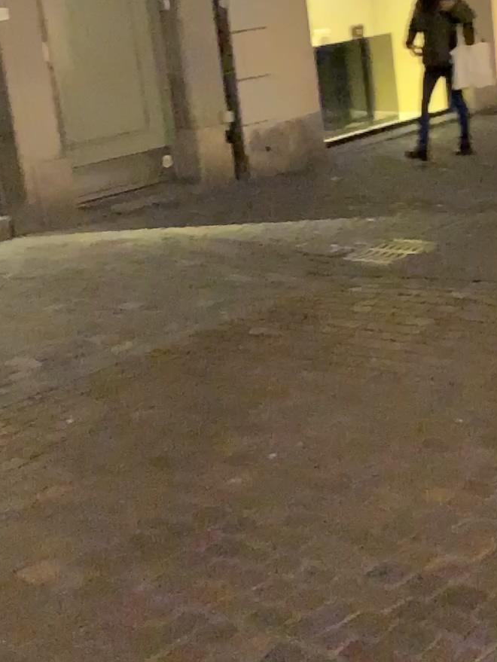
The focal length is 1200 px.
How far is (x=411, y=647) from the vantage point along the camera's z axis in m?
2.56

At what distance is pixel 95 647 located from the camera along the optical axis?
2731mm

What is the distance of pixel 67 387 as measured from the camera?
464cm

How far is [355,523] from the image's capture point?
3161 mm

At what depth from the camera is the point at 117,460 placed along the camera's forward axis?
3.82 meters

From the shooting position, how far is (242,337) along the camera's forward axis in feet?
16.4

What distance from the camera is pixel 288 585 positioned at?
288cm
